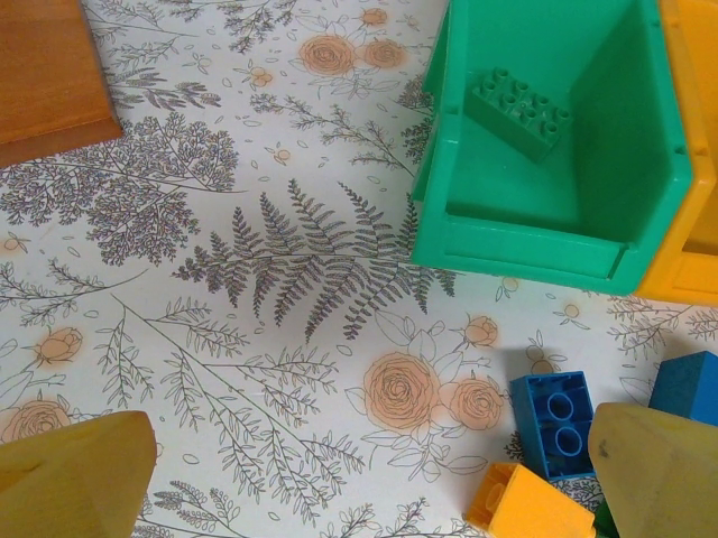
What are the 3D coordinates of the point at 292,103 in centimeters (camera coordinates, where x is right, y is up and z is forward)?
(-4.8, 11.2, 29.4)

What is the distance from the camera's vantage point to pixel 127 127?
0.898ft

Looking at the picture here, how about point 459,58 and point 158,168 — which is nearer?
point 459,58

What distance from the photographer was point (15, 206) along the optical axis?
24.6cm

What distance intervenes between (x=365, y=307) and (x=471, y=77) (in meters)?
0.19

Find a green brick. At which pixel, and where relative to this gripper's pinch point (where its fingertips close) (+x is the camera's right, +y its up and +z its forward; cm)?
(516, 109), offset (9.9, 14.0, 19.2)

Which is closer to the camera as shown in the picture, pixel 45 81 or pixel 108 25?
pixel 45 81

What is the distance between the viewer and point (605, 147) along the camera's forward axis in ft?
0.86

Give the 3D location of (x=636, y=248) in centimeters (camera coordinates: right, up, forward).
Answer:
(13.8, 1.1, 21.9)

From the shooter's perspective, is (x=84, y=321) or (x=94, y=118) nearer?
(x=84, y=321)

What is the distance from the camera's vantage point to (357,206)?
26.8 cm

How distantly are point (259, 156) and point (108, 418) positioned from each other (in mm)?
215

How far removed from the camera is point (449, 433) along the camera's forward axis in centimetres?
22.3

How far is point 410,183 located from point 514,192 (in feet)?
0.22

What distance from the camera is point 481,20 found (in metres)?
0.28

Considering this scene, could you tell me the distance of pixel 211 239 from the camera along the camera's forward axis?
251 millimetres

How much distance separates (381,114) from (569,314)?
0.18 meters

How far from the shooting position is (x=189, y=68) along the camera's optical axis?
11.67 inches
